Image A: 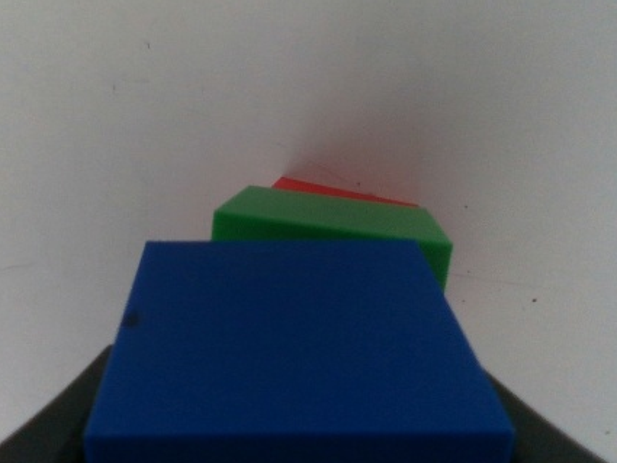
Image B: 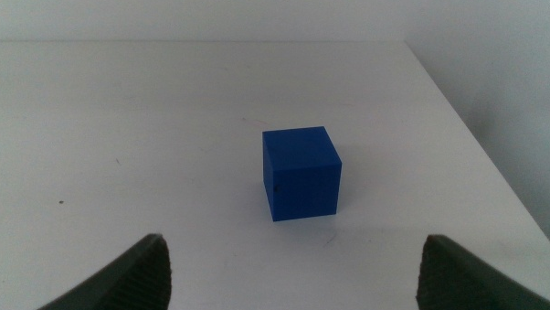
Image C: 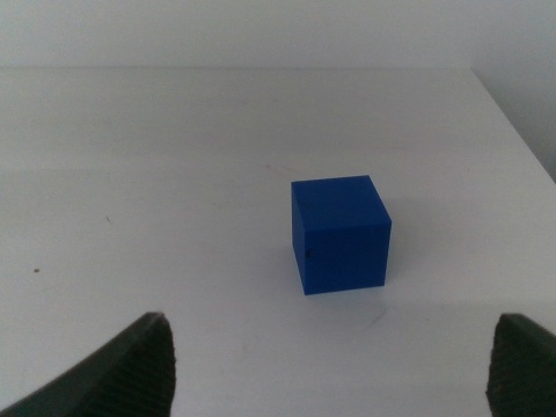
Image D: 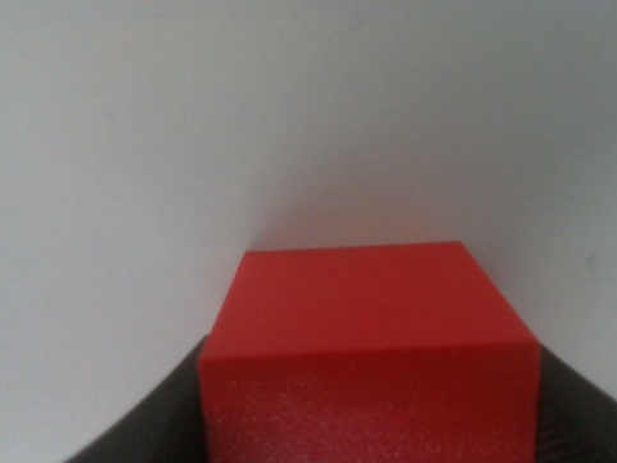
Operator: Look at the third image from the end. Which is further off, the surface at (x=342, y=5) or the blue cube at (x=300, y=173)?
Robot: The surface at (x=342, y=5)
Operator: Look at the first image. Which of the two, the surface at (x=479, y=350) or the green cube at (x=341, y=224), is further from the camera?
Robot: The surface at (x=479, y=350)
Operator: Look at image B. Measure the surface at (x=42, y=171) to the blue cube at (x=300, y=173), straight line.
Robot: 23.3 cm
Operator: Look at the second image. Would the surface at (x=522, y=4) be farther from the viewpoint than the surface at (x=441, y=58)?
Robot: No
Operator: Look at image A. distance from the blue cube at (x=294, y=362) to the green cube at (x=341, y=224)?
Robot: 5.0 cm
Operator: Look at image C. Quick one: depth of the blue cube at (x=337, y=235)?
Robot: 28.7 cm
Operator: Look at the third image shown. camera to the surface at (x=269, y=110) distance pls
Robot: 53.2 cm
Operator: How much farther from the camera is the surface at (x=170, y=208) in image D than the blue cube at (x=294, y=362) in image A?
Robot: 4.2 cm
